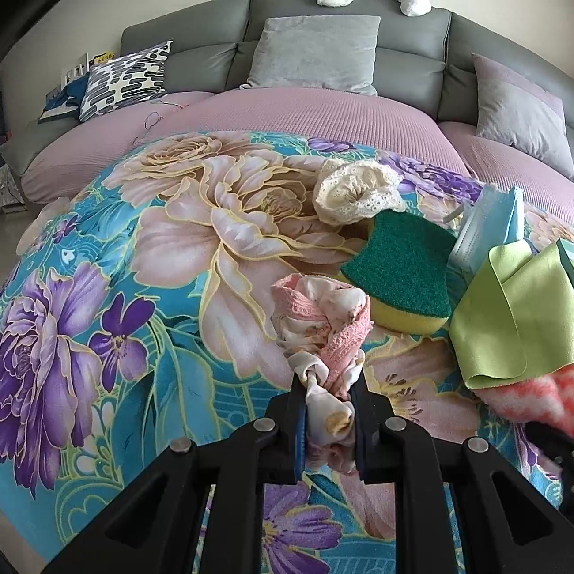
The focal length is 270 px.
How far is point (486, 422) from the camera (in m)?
0.15
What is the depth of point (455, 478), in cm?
6.0
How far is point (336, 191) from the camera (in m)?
0.22
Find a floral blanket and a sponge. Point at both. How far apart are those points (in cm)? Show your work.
Floral blanket: pixel (128, 334), depth ~ 15.3 cm
Sponge: pixel (401, 266), depth ~ 17.4 cm
Difference across the image ~ 19.3 cm
Depth difference = 17.4 - 15.3 = 2.1 cm
Distance = sqrt(difference across the image**2 + depth difference**2) = sqrt(19.3**2 + 2.1**2) = 19.4 cm
